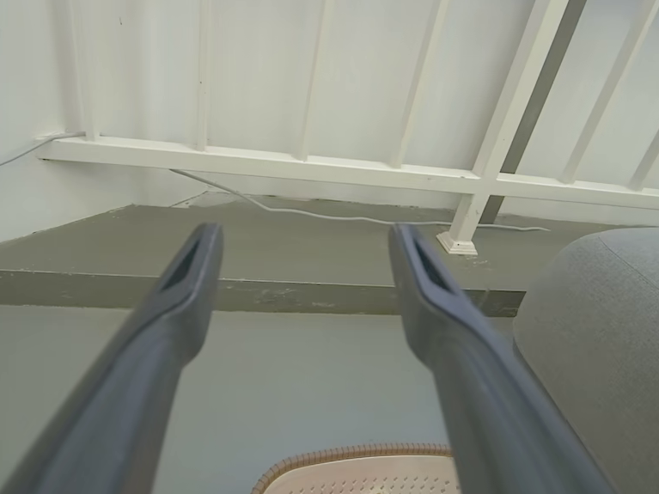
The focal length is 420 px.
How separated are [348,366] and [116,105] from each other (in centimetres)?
64.3

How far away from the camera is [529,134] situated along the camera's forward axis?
1051 mm

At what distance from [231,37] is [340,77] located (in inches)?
10.16

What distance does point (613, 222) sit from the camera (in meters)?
1.248

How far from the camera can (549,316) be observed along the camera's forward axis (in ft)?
2.116

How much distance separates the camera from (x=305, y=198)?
42.60 inches

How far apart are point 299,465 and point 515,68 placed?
764 mm

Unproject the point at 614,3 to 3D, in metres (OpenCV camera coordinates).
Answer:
(0.618, -0.526, 0.901)

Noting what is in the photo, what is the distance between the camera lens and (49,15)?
1.894ft

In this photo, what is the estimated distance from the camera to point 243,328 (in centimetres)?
75.8

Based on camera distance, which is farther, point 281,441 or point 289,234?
point 289,234

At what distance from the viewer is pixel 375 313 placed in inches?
33.65

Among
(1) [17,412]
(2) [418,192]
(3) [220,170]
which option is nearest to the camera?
(1) [17,412]

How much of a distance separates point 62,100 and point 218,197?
0.397 meters

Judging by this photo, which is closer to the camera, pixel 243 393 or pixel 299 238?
pixel 243 393

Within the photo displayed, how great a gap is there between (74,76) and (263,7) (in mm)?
409

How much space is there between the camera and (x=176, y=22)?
0.760m

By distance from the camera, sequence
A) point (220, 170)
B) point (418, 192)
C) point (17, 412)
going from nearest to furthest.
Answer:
point (17, 412) < point (220, 170) < point (418, 192)

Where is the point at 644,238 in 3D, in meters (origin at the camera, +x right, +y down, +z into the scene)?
(0.423, -0.012, 0.593)

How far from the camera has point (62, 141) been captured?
2.196ft

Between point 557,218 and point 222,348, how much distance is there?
100.5cm

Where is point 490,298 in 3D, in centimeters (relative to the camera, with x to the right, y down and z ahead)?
(32.2, 10.2, 88.8)

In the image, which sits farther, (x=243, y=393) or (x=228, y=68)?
(x=228, y=68)
